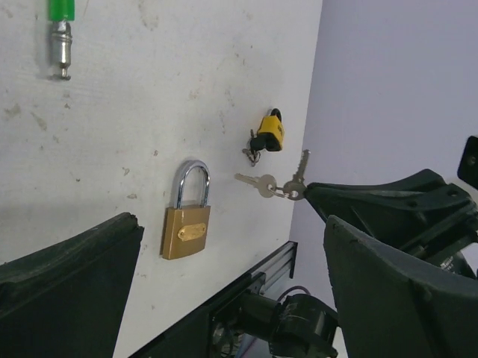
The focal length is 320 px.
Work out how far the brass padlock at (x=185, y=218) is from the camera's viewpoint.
It's about 32.7 cm away.

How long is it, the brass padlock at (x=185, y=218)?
Around 10.0 cm, longest side.

